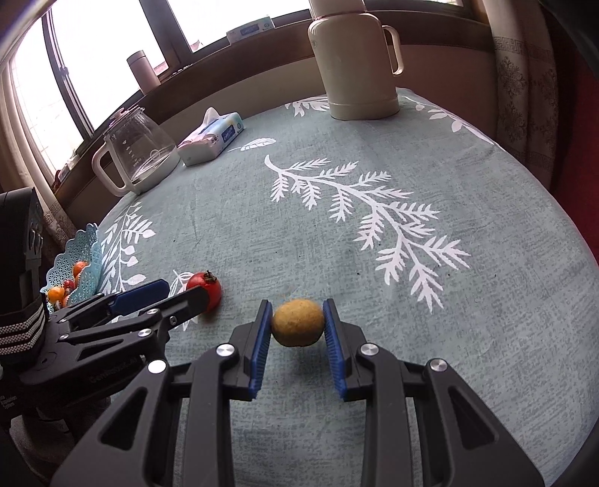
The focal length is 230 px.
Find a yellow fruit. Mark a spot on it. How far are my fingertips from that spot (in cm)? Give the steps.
Where the fingertips would meet: pixel (299, 310), depth ≈ 12.9 cm
Yellow fruit: pixel (298, 322), depth ≈ 10.7 cm
Ahead = object depth - fingertip depth = 10.7 - 12.9 = -2.2 cm
Right of the fingertips ≈ -0.1 cm
Down from the fingertips ≈ 0.0 cm
Distance = √(ahead² + right² + down²) = √((-2.2)² + (-0.1)² + 0.0²) = 2.2 cm
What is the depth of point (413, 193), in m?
0.179
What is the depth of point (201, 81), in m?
0.481
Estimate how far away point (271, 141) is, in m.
0.335
